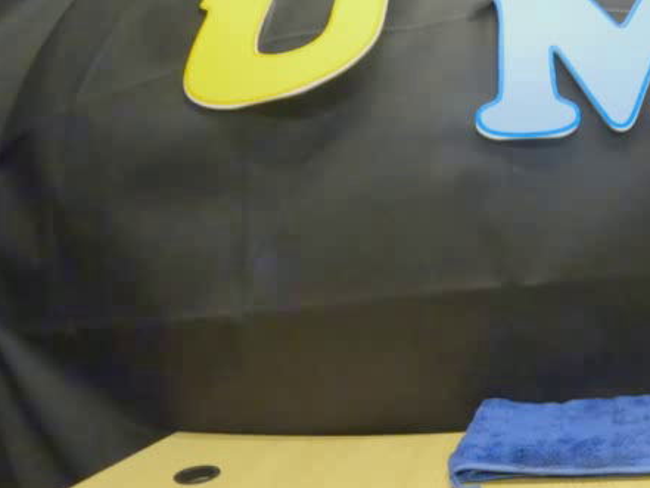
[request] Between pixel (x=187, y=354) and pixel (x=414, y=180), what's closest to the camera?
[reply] pixel (x=414, y=180)
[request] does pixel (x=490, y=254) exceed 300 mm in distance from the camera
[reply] yes
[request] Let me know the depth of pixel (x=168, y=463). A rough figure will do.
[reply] 540 mm
